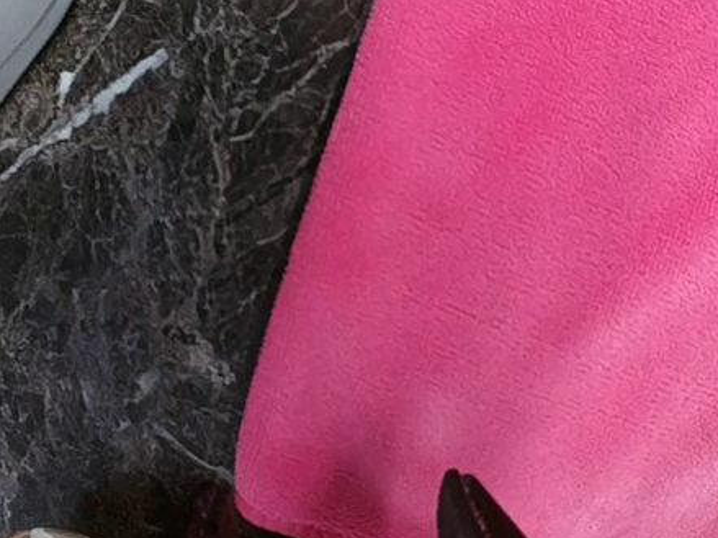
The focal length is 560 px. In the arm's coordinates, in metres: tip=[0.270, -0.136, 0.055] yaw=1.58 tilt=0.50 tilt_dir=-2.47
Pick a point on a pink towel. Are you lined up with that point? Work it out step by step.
Pink towel: pixel (573, 286)
Going straight down, the gripper lands at: (386, 425)
Gap right in the image ≈ 0.041 m
Gap up in the image ≈ 0.036 m
Image right, in the arm's axes = (cos(yaw), sin(yaw)) = (cos(1.58), sin(1.58)) = (-0.009, 1.000)
Image up, in the arm's axes = (-sin(yaw), cos(yaw)) = (-1.000, -0.009)
Move = gap right · image right + gap up · image up = 0.041 · (-0.009, 1.000) + 0.036 · (-1.000, -0.009) = (-0.036, 0.041) m
New position = tip + move = (0.270, -0.136) + (-0.036, 0.041) = (0.234, -0.095) m
Length of the move = √((-0.036)² + 0.041²) = 0.055 m
Lined up (within 0.02 m)? 0.055 ≥ 0.02, so no
